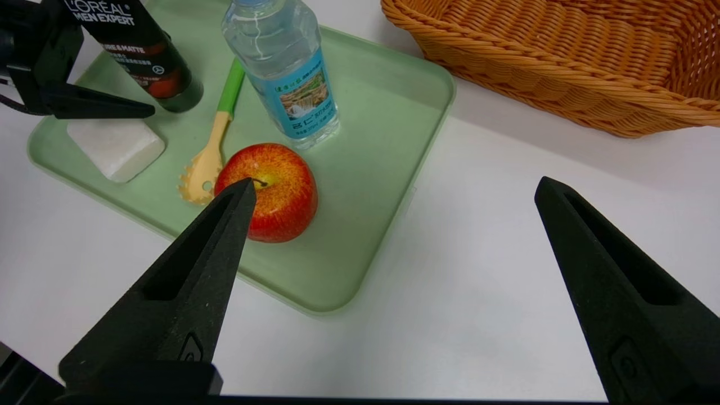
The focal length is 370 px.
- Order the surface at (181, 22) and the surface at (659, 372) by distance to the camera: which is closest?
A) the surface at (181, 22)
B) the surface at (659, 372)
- B)
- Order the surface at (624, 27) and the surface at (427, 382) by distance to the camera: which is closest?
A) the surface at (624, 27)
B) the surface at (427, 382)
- B)
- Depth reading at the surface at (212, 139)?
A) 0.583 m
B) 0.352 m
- B)
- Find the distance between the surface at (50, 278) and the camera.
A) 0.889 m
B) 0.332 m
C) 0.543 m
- B)
